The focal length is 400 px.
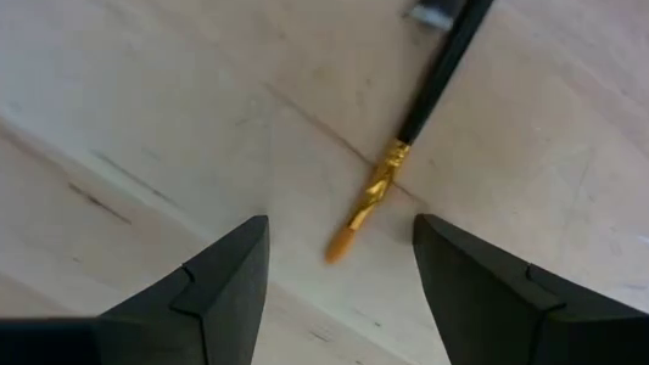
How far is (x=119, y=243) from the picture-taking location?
107 millimetres

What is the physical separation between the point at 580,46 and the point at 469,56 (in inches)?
1.01

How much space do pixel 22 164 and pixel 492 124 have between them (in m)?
0.12

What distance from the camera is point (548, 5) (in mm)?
87

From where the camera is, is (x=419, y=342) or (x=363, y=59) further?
(x=419, y=342)

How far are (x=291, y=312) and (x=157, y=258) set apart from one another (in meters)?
0.04

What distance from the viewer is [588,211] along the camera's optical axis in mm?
107

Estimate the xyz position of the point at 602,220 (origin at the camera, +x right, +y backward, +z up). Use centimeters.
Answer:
(7.5, -10.9, -1.0)

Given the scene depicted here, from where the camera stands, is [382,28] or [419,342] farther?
[419,342]

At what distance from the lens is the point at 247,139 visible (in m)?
0.10

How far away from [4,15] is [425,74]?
3.76 inches

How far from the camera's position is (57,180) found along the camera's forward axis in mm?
100

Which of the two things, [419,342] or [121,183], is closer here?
[121,183]

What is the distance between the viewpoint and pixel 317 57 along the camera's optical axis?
9.0 cm

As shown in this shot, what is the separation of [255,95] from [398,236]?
0.05 m

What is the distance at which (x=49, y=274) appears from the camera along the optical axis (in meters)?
0.11

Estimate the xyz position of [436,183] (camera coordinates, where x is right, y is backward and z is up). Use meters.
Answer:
(0.029, -0.103, 0.000)

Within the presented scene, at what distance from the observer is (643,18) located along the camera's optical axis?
0.291ft

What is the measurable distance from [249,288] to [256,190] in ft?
0.09

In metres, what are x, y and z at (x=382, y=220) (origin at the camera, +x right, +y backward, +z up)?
(0.015, -0.107, -0.010)

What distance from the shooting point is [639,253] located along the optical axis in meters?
0.11
